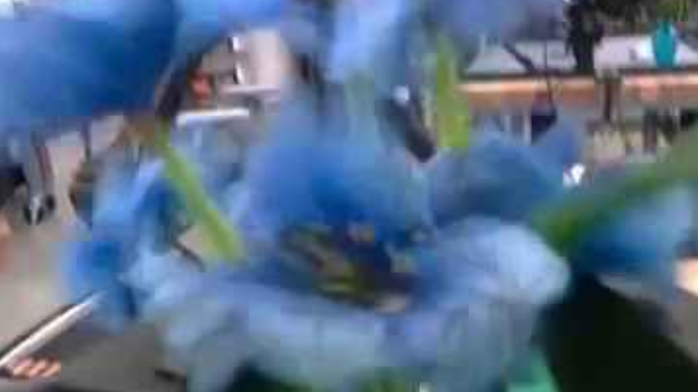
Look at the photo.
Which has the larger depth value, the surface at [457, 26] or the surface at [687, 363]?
surface at [457, 26]
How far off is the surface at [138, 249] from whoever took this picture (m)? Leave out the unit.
0.094
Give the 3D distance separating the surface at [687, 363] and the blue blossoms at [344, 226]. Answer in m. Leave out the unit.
0.041
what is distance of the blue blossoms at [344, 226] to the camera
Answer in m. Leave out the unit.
0.083
